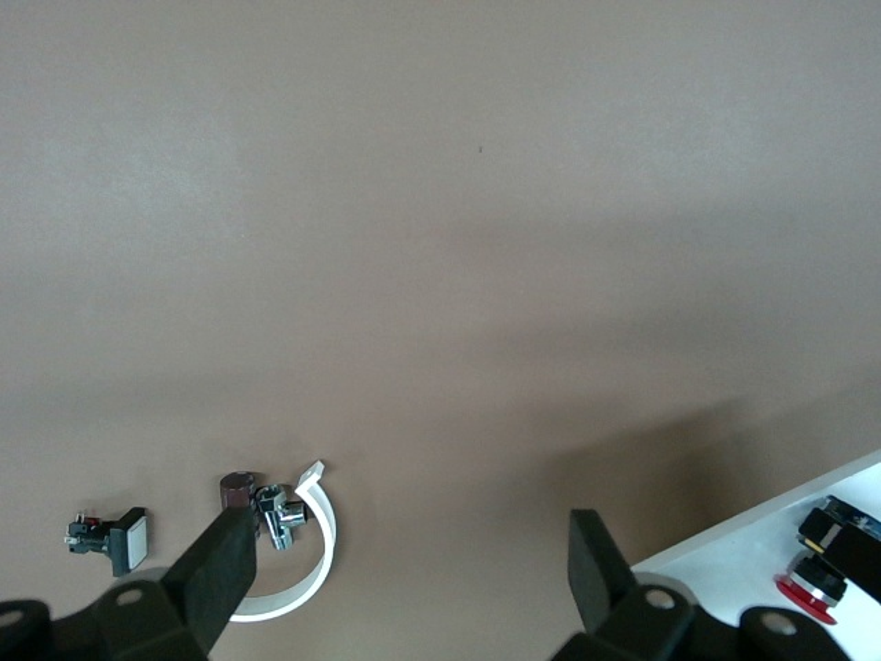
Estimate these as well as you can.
**Question:** to point at the white curved clip at (255, 609) how must the gripper move in left right and up down
Measure in cm. Answer in a sentence.
**Answer:** Relative to where the gripper currently aims, the white curved clip at (255, 609) lies 17.1 centimetres left and 22.7 centimetres down.

**Question:** Estimate how much forward motion is left before the fingertips draw even with the white curved clip at (255, 609). Measure in cm. Answer in a sentence.
**Answer:** Measured along the approach axis, the fingertips are short of the white curved clip at (255, 609) by 32.1 centimetres.

